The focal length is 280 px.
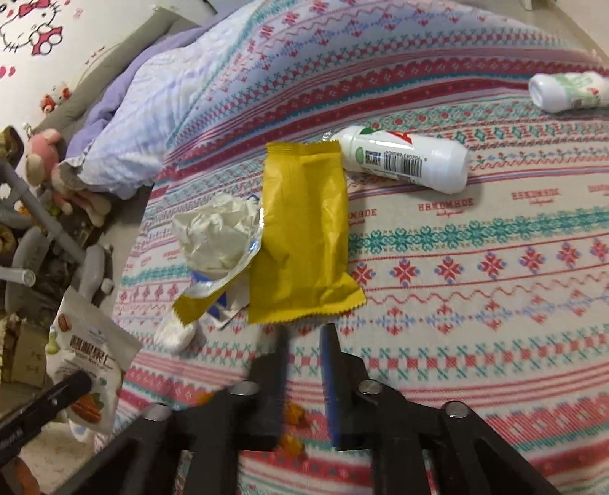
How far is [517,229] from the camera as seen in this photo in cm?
14.5

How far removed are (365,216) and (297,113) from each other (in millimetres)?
155

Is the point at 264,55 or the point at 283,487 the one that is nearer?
the point at 283,487

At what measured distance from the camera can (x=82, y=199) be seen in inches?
47.59

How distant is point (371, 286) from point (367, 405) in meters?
0.119

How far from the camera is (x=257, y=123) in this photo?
11.39 inches

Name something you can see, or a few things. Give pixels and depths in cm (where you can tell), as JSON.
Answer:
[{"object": "grey stand", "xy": [38, 229]}, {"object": "yellow wrapper", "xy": [305, 236], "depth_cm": 16.9}]

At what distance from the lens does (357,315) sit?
17.2cm

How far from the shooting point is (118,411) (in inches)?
9.14

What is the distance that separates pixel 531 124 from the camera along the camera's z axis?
0.165 m

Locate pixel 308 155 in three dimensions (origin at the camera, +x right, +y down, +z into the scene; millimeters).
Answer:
(1, -55, 145)

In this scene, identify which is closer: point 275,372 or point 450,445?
point 450,445

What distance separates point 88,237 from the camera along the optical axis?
1.343m

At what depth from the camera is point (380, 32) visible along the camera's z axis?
7.01 inches

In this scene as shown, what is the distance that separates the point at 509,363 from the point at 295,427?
5.15 inches

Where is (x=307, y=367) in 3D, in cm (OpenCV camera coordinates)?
(0.1, 6.9, 17.0)

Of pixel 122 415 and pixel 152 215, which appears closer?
pixel 122 415
